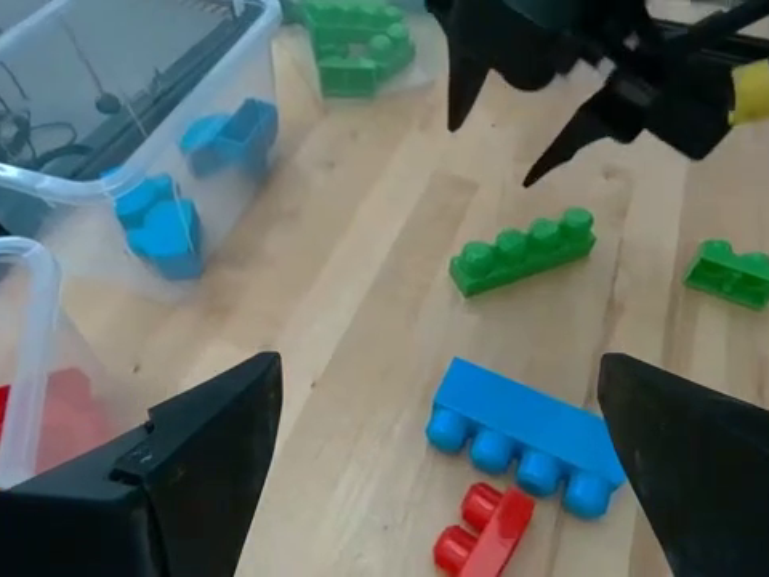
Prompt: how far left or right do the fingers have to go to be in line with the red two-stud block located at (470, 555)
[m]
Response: right: 0.038 m

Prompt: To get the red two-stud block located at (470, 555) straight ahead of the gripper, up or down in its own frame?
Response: down

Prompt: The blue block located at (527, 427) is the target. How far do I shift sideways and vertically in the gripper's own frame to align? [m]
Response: right: 0.082 m, down: 0.144 m

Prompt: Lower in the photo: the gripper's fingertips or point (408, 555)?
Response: point (408, 555)

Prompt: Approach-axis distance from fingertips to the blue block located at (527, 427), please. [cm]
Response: approximately 19.6 cm

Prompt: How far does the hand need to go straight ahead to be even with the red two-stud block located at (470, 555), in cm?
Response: approximately 13.6 cm

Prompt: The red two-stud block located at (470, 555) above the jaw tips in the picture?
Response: no

